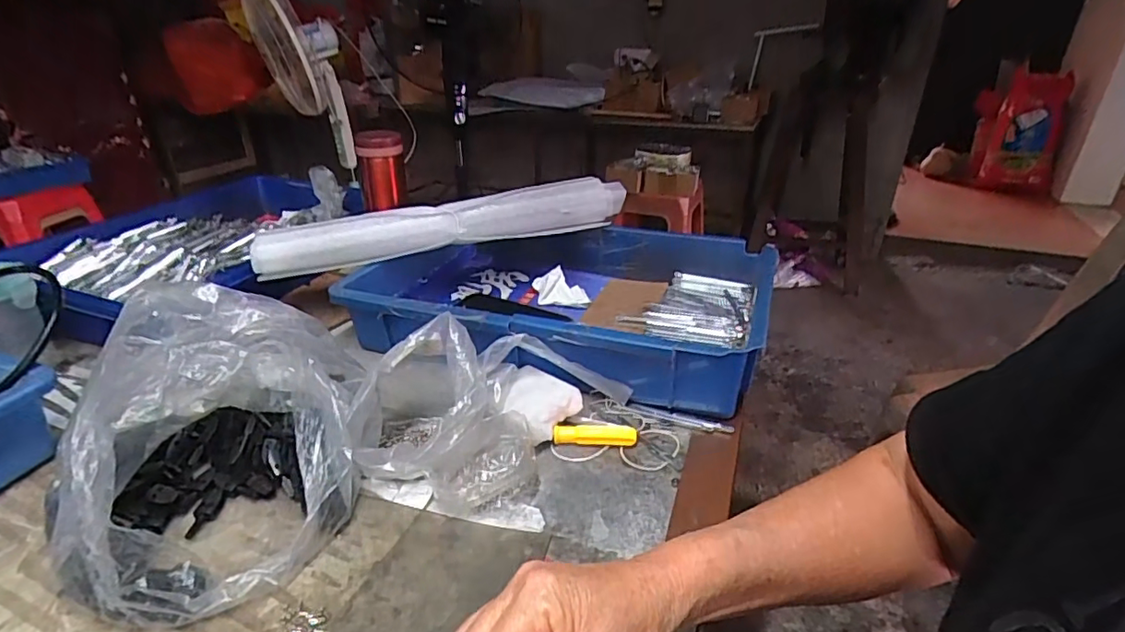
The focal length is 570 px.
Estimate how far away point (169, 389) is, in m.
0.338
